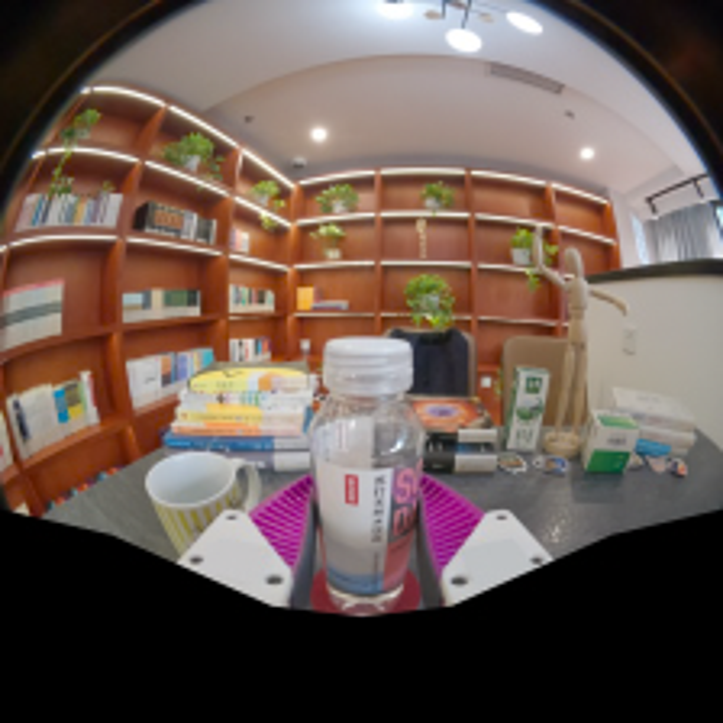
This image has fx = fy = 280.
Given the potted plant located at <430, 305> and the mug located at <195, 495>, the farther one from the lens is the potted plant.
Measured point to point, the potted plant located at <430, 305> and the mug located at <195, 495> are 2.1 m apart.
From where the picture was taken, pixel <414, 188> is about 2.2 m away.
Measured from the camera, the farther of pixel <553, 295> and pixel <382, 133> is pixel <553, 295>.
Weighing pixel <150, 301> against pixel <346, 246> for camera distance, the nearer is pixel <150, 301>.
